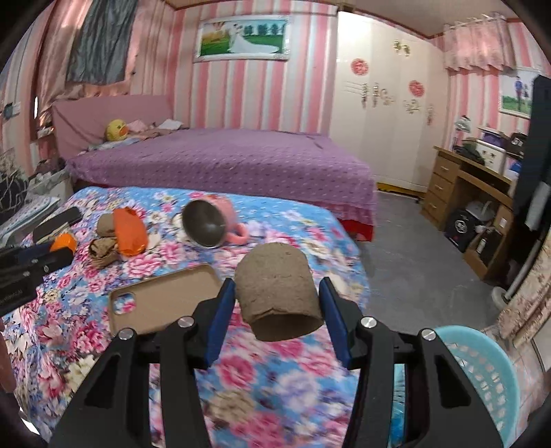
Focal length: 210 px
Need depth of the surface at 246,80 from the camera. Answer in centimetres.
Somewhere near 235.9 centimetres.

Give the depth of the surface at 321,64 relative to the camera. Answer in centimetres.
Looks like 218.6 centimetres.

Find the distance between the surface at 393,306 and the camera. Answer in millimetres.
Somewhere near 835 millimetres.

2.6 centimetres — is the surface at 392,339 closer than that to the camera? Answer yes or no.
No

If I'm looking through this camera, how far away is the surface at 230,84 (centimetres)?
About 238.3 centimetres from the camera.

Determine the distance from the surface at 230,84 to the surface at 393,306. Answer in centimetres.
I'd say 301.6 centimetres.

